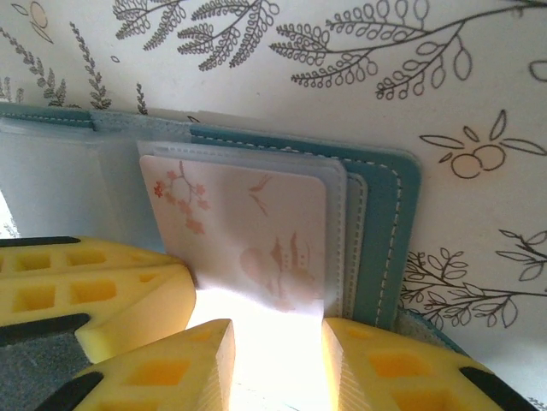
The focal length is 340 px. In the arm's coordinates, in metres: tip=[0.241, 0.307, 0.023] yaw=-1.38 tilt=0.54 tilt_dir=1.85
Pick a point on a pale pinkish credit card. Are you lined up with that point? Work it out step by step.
Pale pinkish credit card: pixel (247, 227)
Where the gripper would land: (290, 318)
Offset right in the image ≈ -0.012 m
Offset up in the image ≈ 0.029 m
Image right, in the arm's axes = (cos(yaw), sin(yaw)) = (cos(-1.38), sin(-1.38)) = (0.190, -0.982)
Image up, in the arm's axes = (-sin(yaw), cos(yaw)) = (0.982, 0.190)
Move = offset right * image right + offset up * image up = -0.012 * (0.190, -0.982) + 0.029 * (0.982, 0.190) = (0.026, 0.017) m
Goal = tip + move = (0.241, 0.307) + (0.026, 0.017) = (0.267, 0.324) m
Length of the move = sqrt(0.026^2 + 0.017^2) = 0.031 m
Lined up (within 0.02 m)? 0.031 >= 0.02, so no
